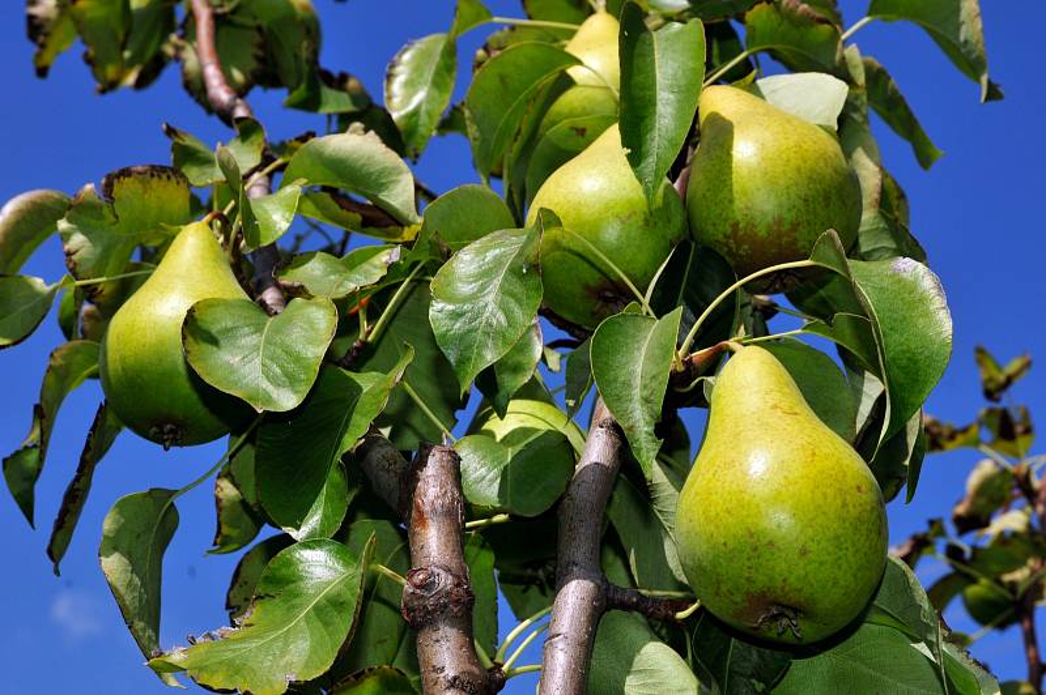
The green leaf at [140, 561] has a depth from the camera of 650 mm.
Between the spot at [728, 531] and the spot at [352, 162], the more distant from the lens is the spot at [352, 162].
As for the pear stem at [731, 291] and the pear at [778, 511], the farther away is the pear stem.
